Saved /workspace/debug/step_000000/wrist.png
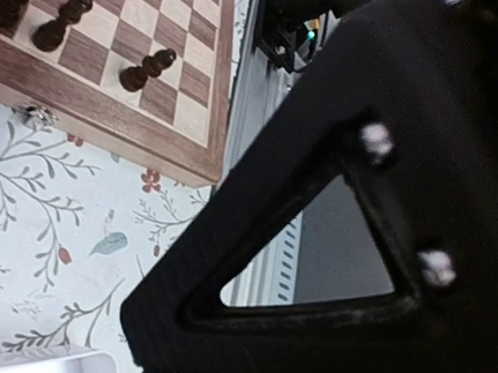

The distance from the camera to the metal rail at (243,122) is 37.5 centimetres.
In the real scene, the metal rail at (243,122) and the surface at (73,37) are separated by 19.5 centimetres, point to point.
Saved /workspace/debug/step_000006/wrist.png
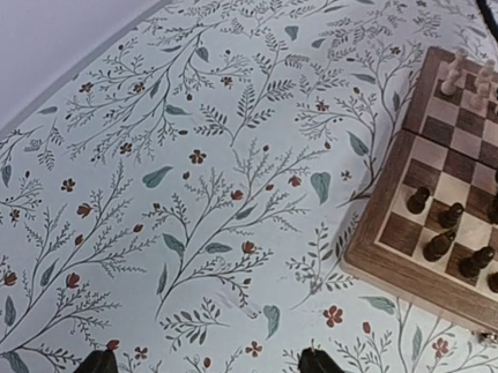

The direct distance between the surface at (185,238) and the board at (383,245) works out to 17.1 centimetres.
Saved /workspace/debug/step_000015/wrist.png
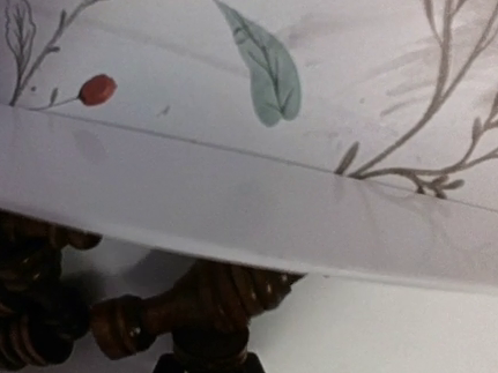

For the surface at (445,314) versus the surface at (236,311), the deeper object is the surface at (445,314).
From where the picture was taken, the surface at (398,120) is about 7.8 centimetres away.
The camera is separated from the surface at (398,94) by 7.6 centimetres.
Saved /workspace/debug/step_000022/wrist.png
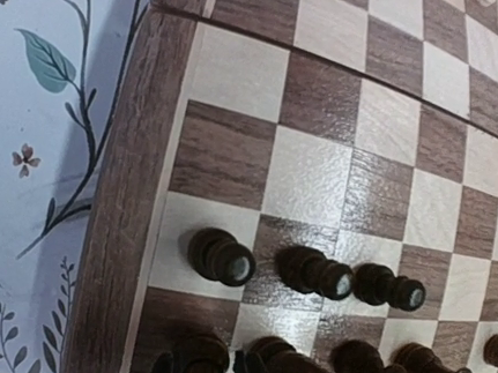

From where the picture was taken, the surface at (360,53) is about 14.3 centimetres away.
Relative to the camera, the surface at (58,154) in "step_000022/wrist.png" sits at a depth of 13.0 centimetres.
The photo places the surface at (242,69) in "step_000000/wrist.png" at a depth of 39.5 centimetres.
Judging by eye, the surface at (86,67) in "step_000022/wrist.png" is 13.5 centimetres from the camera.
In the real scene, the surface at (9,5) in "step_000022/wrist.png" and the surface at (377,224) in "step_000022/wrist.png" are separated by 16.7 centimetres, point to point.
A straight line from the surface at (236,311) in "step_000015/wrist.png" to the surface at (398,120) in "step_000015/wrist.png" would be 5.1 centimetres long.
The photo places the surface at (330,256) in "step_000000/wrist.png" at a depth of 45.9 centimetres.
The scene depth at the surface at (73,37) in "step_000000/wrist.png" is 21.1 centimetres.
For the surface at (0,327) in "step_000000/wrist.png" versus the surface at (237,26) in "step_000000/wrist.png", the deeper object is the surface at (237,26) in "step_000000/wrist.png".
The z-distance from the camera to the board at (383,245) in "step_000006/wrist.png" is 30.4 centimetres.
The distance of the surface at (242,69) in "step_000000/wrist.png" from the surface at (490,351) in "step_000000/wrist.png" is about 37.9 centimetres.
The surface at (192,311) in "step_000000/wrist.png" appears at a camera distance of 7.8 centimetres.
